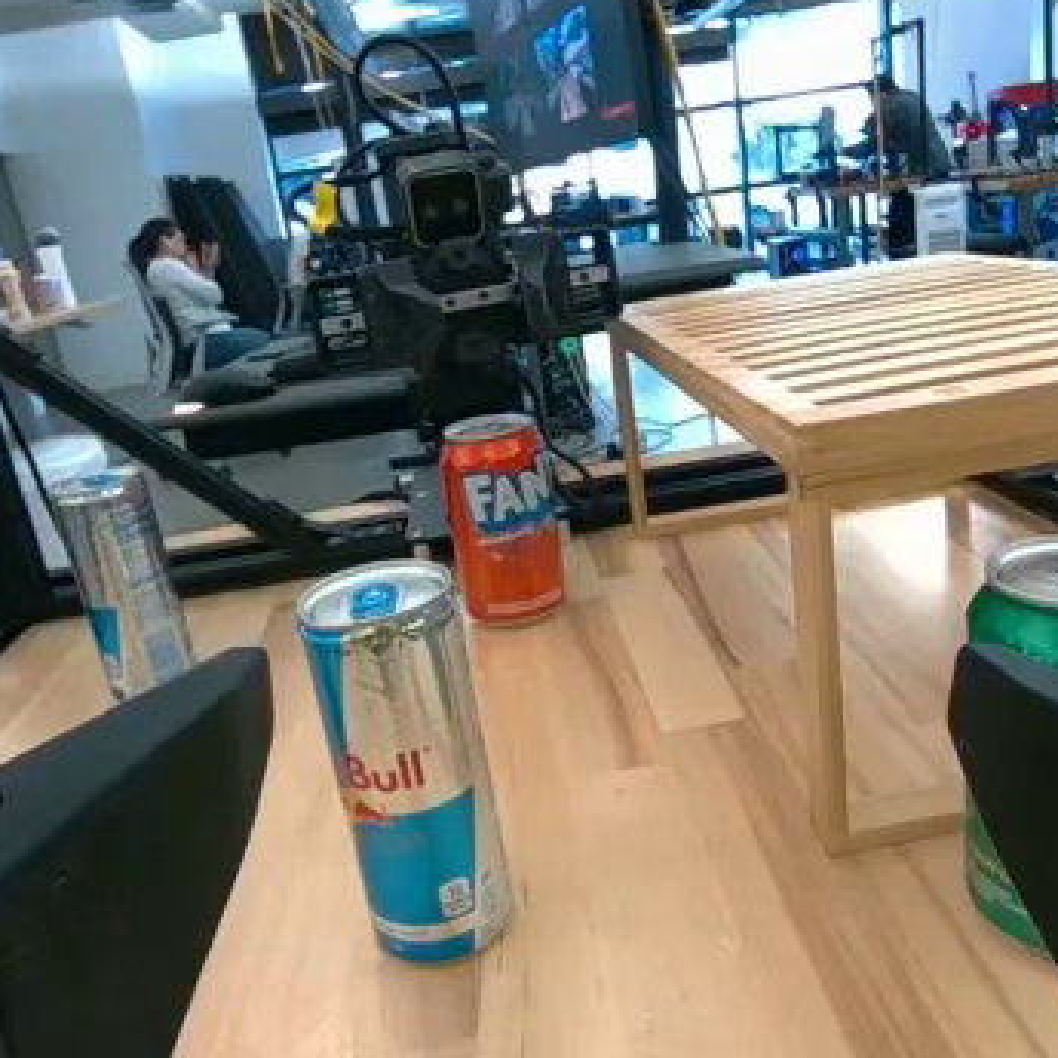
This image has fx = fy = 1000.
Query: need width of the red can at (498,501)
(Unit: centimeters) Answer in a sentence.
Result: Measured across, the red can at (498,501) comes to 6.1 cm.
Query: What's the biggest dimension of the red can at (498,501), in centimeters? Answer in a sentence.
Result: The estimate for the length of the red can at (498,501) is 12.5 cm.
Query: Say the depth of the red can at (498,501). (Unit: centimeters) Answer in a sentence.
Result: Seen from the camera, the red can at (498,501) lies at a depth of 58.4 cm.
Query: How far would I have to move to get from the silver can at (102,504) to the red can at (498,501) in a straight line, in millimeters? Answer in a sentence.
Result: As the crow flies, the silver can at (102,504) to the red can at (498,501) is 221 mm.
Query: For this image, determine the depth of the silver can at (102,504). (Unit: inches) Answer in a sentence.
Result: The silver can at (102,504) sits 21.6 in from the camera.
